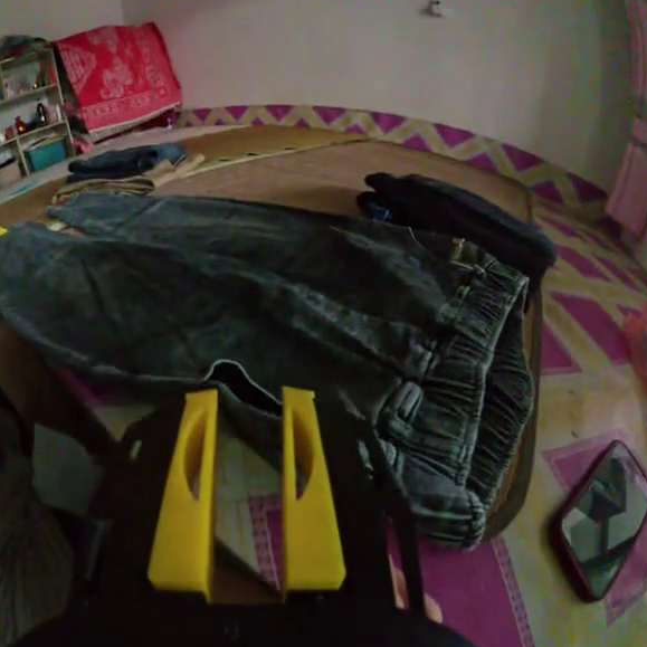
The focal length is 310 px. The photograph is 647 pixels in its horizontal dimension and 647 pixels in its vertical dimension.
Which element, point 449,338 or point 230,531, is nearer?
point 230,531

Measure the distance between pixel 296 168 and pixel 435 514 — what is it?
118.0 centimetres

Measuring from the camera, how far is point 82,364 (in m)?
0.319

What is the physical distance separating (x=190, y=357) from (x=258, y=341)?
8.3 centimetres

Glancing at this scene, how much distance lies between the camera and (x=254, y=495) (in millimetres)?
231

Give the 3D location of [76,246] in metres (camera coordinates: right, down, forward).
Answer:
(-0.545, -0.209, 0.583)

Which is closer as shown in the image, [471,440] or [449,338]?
[471,440]

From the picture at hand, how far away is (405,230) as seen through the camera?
60.0cm

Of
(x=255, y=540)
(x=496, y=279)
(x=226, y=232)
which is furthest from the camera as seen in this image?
(x=226, y=232)

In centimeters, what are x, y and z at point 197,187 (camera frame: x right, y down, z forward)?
(-36.3, -43.6, 90.1)

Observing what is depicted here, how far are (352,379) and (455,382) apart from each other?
10.3 cm

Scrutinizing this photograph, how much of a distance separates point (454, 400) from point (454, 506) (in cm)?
10.0

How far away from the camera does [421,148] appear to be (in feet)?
6.725

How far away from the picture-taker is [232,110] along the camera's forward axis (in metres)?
2.573

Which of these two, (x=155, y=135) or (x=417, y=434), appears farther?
(x=155, y=135)

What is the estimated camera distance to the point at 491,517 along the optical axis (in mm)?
239

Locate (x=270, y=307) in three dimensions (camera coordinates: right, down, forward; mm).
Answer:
(-64, -20, 391)

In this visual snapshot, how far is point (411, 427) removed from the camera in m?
0.270

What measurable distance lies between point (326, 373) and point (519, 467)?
0.228m

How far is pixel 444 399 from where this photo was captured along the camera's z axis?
0.290 metres

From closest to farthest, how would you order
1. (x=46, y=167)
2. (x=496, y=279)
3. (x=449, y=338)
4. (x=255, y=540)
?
1. (x=255, y=540)
2. (x=449, y=338)
3. (x=496, y=279)
4. (x=46, y=167)

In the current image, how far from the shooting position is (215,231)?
0.636 metres

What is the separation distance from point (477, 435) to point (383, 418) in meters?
0.103
